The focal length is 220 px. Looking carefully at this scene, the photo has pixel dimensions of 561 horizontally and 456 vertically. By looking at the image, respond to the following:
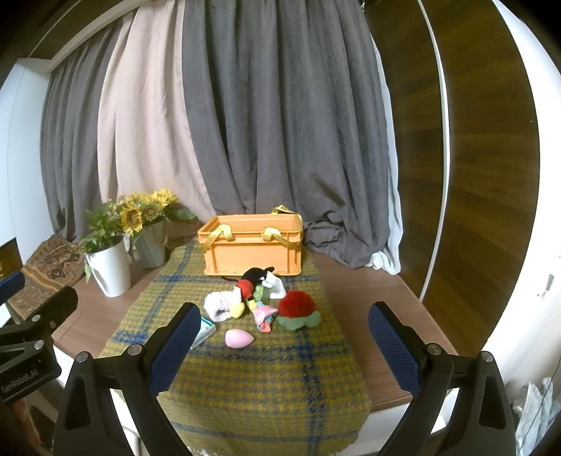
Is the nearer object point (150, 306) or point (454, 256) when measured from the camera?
point (454, 256)

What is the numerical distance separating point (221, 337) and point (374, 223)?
0.51 metres

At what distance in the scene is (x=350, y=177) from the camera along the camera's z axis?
0.59 meters

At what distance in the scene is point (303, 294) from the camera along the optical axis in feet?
1.41

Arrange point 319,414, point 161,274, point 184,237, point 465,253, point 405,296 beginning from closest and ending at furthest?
point 319,414 → point 465,253 → point 405,296 → point 161,274 → point 184,237

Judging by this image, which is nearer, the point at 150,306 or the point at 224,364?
the point at 224,364

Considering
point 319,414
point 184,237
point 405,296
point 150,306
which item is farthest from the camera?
point 184,237

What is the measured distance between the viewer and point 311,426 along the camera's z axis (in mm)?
232

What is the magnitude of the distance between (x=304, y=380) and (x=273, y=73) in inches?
31.69

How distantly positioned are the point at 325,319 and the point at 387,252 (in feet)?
1.14

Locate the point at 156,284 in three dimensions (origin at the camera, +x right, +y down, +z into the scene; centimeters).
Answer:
(-38.4, 12.9, 56.0)

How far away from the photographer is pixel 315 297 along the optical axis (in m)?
0.52

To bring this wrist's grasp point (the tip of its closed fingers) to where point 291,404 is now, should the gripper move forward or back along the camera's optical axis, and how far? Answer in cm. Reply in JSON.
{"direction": "forward", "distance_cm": 12.7}

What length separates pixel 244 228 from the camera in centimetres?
73.6

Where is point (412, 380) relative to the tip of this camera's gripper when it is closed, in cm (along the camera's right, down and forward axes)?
(4.7, 1.5, -7.2)

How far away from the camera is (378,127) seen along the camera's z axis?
0.52 m

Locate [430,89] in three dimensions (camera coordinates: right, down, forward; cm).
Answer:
(35.3, -36.6, 33.3)

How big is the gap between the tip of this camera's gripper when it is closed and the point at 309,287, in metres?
0.45

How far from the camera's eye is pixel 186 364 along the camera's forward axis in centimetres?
31.5

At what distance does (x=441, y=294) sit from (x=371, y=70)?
25.66 inches

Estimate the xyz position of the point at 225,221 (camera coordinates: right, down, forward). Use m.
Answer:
(-0.204, -0.070, 0.728)

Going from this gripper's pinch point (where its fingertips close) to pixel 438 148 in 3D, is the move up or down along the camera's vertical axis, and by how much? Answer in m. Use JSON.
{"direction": "up", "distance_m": 0.252}

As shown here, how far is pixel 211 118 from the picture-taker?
60.3cm

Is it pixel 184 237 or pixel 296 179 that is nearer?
pixel 296 179

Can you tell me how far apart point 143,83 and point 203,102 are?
329mm

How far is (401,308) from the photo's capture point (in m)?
0.46

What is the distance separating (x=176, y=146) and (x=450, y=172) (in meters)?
0.86
